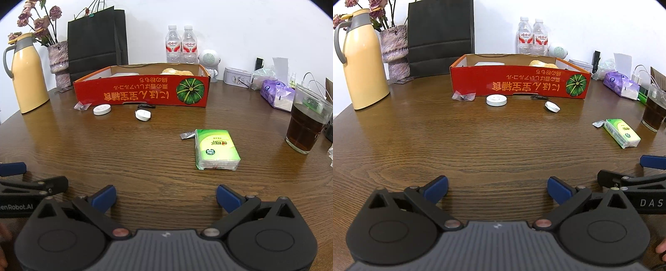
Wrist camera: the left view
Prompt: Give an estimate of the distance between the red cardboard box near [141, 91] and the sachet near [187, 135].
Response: 15.8 centimeters

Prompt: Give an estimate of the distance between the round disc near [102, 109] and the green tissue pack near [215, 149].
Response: 25.0 centimeters

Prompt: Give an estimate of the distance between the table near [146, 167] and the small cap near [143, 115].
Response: 12.0 centimeters

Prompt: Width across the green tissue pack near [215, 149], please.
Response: 5.3 centimeters

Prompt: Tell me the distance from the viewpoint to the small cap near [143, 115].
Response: 27.2 centimeters

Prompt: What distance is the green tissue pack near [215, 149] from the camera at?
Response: 18.1 centimeters

